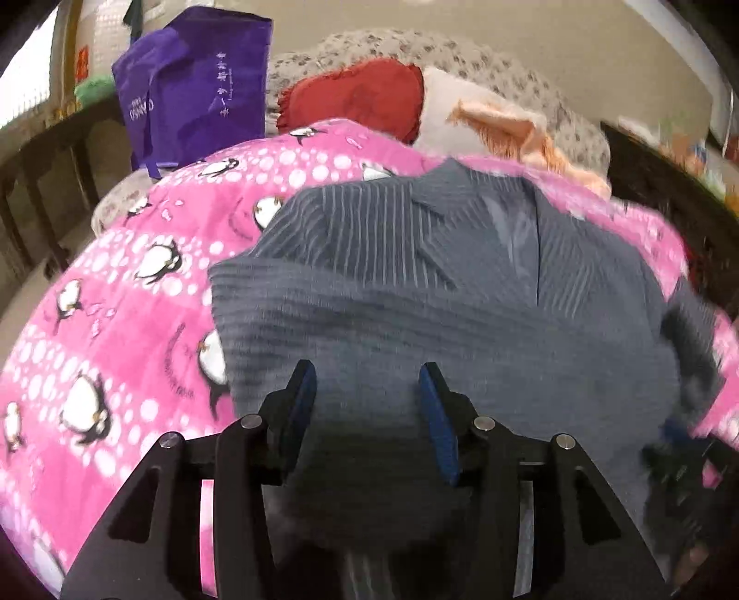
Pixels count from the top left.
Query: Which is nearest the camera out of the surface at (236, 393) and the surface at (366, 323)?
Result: The surface at (236, 393)
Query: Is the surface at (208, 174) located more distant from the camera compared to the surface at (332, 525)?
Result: Yes
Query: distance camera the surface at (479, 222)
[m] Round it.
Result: Around 0.22 m
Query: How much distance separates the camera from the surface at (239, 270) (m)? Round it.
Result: Around 0.17 m
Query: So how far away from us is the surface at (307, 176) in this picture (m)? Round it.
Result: Around 0.25 m
